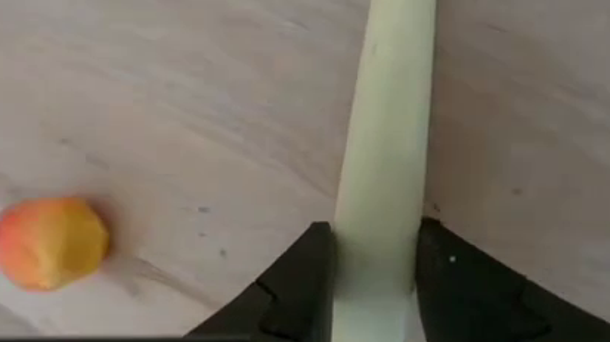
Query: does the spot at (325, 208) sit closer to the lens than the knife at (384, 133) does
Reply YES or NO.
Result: NO
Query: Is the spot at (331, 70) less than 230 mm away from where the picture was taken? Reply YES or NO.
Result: YES
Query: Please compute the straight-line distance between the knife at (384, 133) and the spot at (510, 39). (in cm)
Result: Looks like 3.6 cm.
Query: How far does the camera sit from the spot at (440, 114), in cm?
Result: About 10.9 cm.
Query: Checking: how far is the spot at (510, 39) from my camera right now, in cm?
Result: Maybe 10.0 cm.
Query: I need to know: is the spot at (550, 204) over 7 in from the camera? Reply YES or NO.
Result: NO
